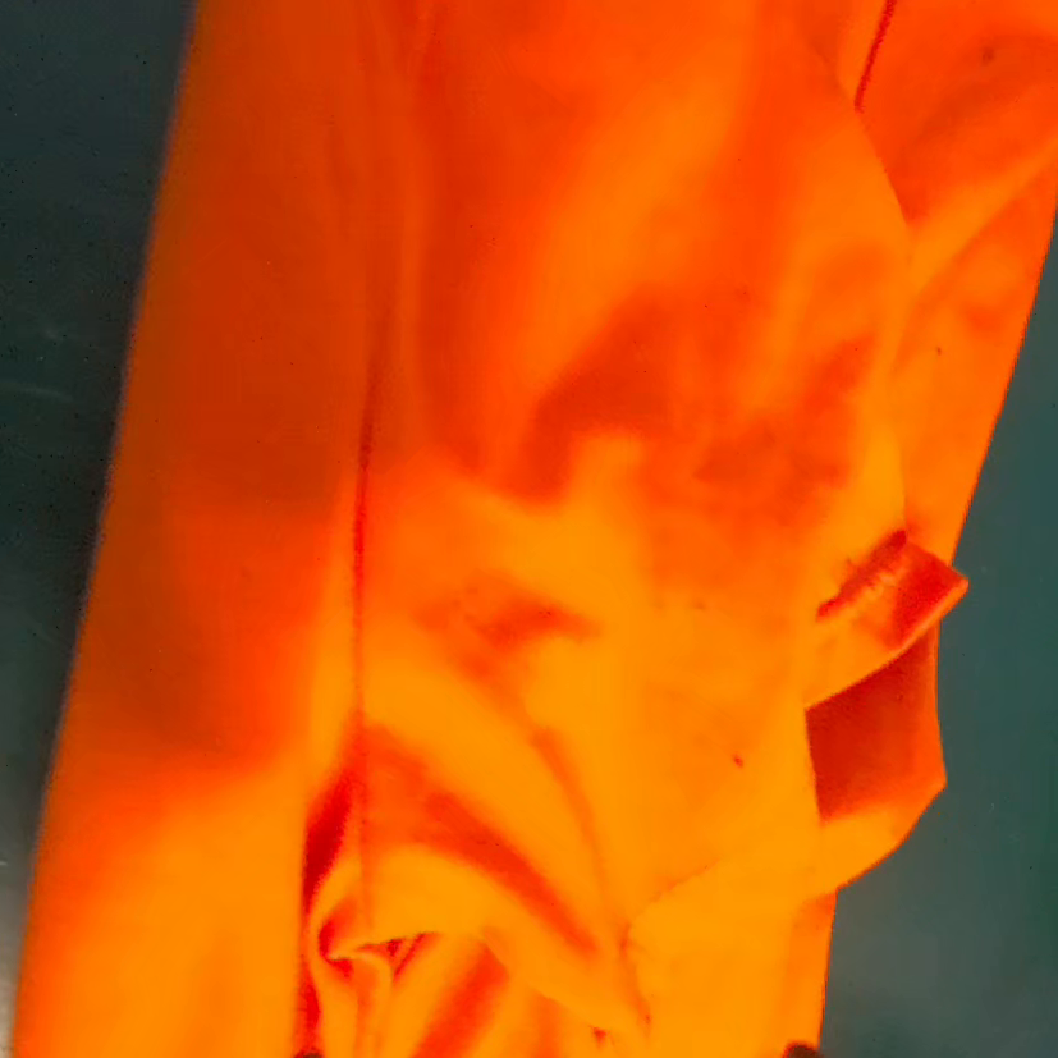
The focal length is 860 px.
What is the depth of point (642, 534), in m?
0.149
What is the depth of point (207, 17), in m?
0.127
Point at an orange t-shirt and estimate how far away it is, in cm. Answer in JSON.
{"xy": [667, 49], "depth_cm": 14.0}
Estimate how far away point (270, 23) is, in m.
0.126
